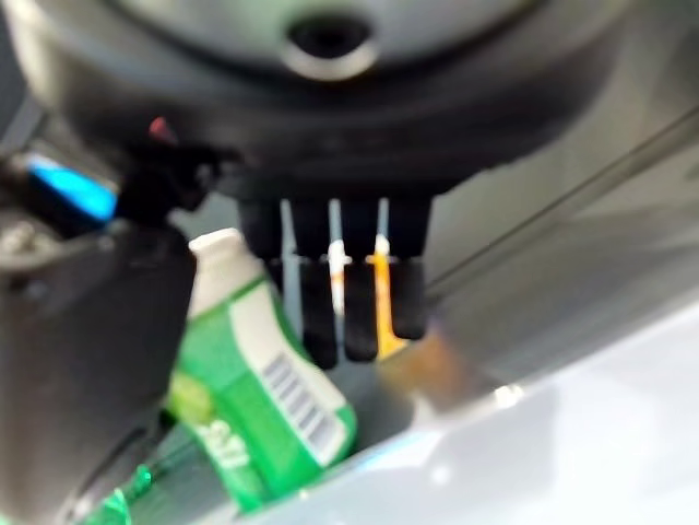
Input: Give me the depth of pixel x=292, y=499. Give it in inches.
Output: 3.6 inches
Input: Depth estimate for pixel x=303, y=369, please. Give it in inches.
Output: 3.8 inches
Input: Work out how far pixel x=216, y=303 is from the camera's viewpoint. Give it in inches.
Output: 3.3 inches
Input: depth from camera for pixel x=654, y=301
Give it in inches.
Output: 3.2 inches
